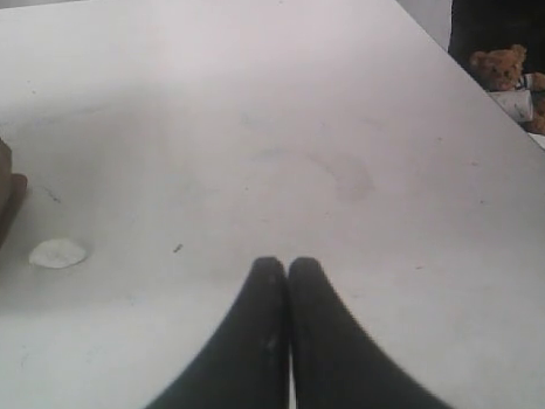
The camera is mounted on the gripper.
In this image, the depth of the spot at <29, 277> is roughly 13.5in.
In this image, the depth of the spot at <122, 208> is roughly 15.2in.
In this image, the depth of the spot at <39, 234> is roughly 14.6in.
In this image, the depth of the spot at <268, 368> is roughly 3.2in.
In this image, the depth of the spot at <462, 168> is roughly 15.7in.
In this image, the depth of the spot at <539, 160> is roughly 15.8in.
